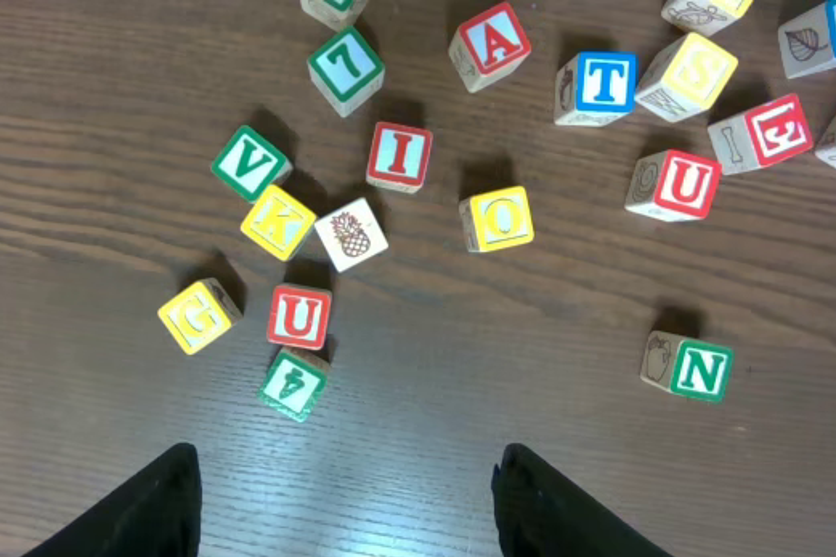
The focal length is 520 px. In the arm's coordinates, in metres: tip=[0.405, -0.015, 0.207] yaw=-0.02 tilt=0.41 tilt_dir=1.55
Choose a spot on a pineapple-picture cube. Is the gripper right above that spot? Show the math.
Pineapple-picture cube: pixel (349, 230)
Where the gripper would land: (341, 330)
Offset right in the picture ~ 0.003 m
Offset up in the picture ~ 0.057 m
Picture right, in the arm's axes = (cos(yaw), sin(yaw)) = (cos(-0.02), sin(-0.02)) = (1.000, -0.020)
Picture up, in the arm's axes = (-sin(yaw), cos(yaw)) = (0.020, 1.000)
Move = offset right * picture right + offset up * picture up = 0.003 * (1.000, -0.020) + 0.057 * (0.020, 1.000) = (0.004, 0.057) m
New position = tip + move = (0.405, -0.015) + (0.004, 0.057) = (0.409, 0.042) m
Distance to move = sqrt(0.004**2 + 0.057**2) = 0.057 m
Lined up (within 0.02 m)? 0.057 >= 0.02, so no
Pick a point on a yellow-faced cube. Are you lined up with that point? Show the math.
Yellow-faced cube: pixel (278, 225)
Where the gripper would land: (341, 330)
Offset right in the picture ~ -0.034 m
Offset up in the picture ~ 0.058 m
Picture right, in the arm's axes = (cos(yaw), sin(yaw)) = (cos(-0.02), sin(-0.02)) = (1.000, -0.020)
Picture up, in the arm's axes = (-sin(yaw), cos(yaw)) = (0.020, 1.000)
Move = offset right * picture right + offset up * picture up = -0.034 * (1.000, -0.020) + 0.058 * (0.020, 1.000) = (-0.033, 0.059) m
New position = tip + move = (0.405, -0.015) + (-0.033, 0.059) = (0.372, 0.044) m
Distance to move = sqrt((-0.033)**2 + 0.059**2) = 0.068 m
Lined up (within 0.02 m)? 0.068 >= 0.02, so no
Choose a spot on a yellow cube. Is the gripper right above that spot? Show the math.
Yellow cube: pixel (199, 313)
Where the gripper would land: (341, 330)
Offset right in the picture ~ -0.076 m
Offset up in the picture ~ 0.011 m
Picture right, in the arm's axes = (cos(yaw), sin(yaw)) = (cos(-0.02), sin(-0.02)) = (1.000, -0.020)
Picture up, in the arm's axes = (-sin(yaw), cos(yaw)) = (0.020, 1.000)
Move = offset right * picture right + offset up * picture up = -0.076 * (1.000, -0.020) + 0.011 * (0.020, 1.000) = (-0.076, 0.013) m
New position = tip + move = (0.405, -0.015) + (-0.076, 0.013) = (0.329, -0.002) m
Distance to move = sqrt((-0.076)**2 + 0.013**2) = 0.077 m
Lined up (within 0.02 m)? 0.077 >= 0.02, so no
